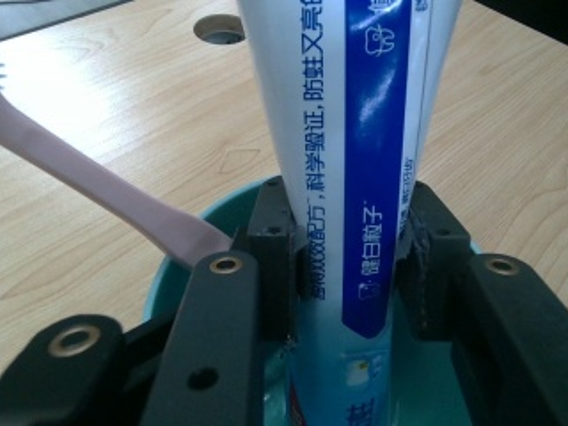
Find the depth of the surface at [43, 91].
a. 0.558 meters
b. 1.098 meters
c. 0.283 meters
d. 2.161 meters
c.

Can you measure the surface at [126, 323] to the surface at [513, 210]?
a. 0.232 meters
b. 0.114 meters
a.

Which has more distance from the camera: the surface at [126, 323] or the surface at [22, 41]?
a. the surface at [22, 41]
b. the surface at [126, 323]
a.

The surface at [87, 77] and the surface at [137, 235]: which of them is farther from the lens?
a. the surface at [87, 77]
b. the surface at [137, 235]
a.

what is distance of the surface at [513, 210] to the camera
a. 0.052 meters
b. 0.142 meters
c. 0.234 meters
d. 0.086 meters
c.

Now find how far the surface at [22, 41] is from the surface at [137, 235].
a. 0.373 meters
b. 0.214 meters
b.

depth of the surface at [102, 64]
a. 0.557 meters
b. 0.303 meters
b.

Give an estimate of the distance between the surface at [102, 64] and the surface at [43, 91].
a. 0.021 meters
b. 0.005 meters
c. 0.045 meters
d. 0.010 meters
c.

